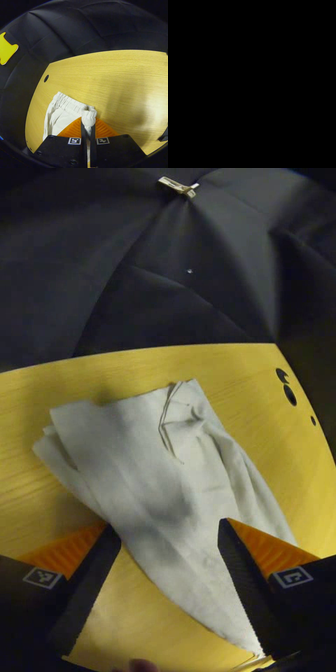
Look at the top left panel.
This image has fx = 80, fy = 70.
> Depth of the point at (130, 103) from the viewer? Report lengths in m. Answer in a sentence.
The camera is separated from the point at (130, 103) by 0.109 meters.
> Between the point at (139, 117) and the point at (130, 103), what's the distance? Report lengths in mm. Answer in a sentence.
Measured point to point, the point at (139, 117) and the point at (130, 103) are 34 millimeters apart.
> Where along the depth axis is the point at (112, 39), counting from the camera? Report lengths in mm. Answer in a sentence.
The depth of the point at (112, 39) is 374 millimeters.
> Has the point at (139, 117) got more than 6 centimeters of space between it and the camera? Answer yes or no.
Yes
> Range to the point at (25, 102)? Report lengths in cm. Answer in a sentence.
Measured from the camera, the point at (25, 102) is 40.3 centimeters away.
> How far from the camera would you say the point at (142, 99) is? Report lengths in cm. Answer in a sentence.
The z-distance from the camera to the point at (142, 99) is 9.8 centimeters.
